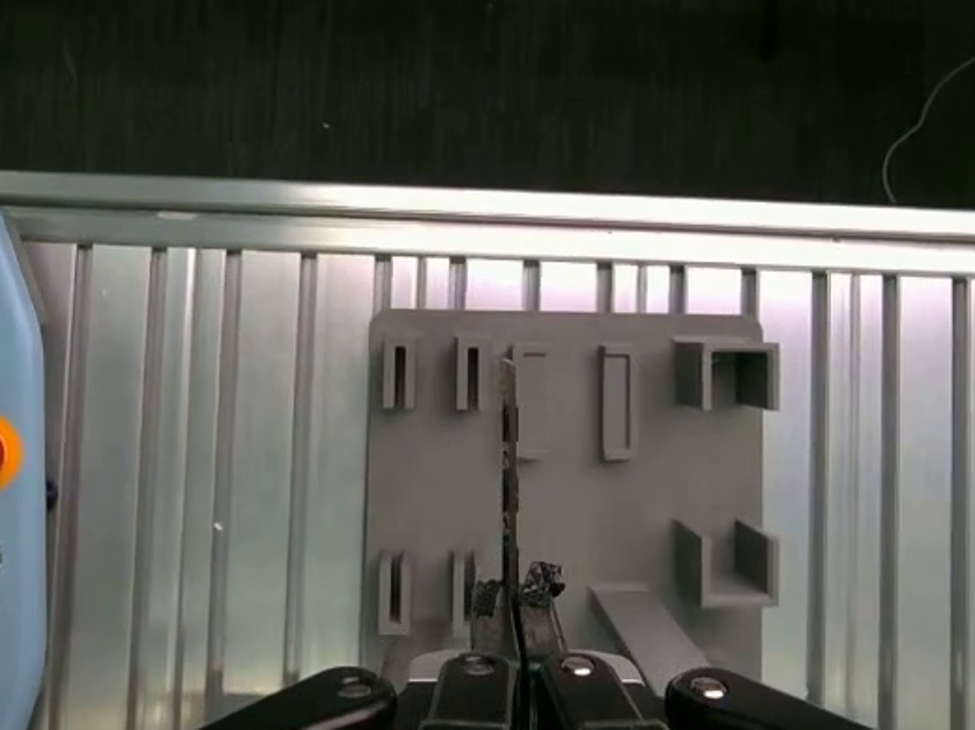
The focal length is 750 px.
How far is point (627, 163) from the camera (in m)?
1.19
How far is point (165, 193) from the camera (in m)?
0.39
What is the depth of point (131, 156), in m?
1.17
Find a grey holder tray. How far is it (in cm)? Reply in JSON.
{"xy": [639, 405], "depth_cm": 38.8}
